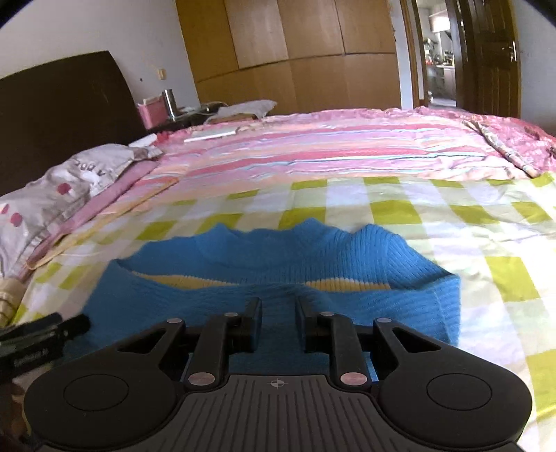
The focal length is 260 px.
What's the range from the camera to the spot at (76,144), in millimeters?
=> About 799 mm from the camera.
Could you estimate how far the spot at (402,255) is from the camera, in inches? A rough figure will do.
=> Close to 8 in.
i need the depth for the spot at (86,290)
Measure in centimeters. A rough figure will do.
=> About 27 cm from the camera.
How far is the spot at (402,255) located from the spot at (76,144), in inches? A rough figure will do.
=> Somewhere around 48 in.
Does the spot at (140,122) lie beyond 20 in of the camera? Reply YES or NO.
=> YES
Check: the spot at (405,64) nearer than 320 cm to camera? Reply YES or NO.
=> YES
